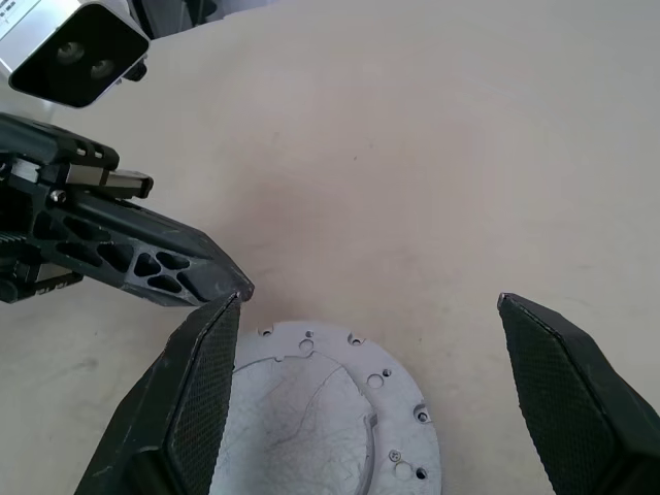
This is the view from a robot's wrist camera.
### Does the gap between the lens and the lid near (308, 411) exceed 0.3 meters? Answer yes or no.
no

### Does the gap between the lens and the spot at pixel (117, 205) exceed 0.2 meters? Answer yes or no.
no

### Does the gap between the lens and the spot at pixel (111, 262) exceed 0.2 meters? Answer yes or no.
no

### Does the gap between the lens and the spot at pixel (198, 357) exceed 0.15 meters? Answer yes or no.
no

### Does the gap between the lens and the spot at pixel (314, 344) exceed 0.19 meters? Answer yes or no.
no

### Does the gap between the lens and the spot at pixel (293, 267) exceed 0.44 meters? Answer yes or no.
no

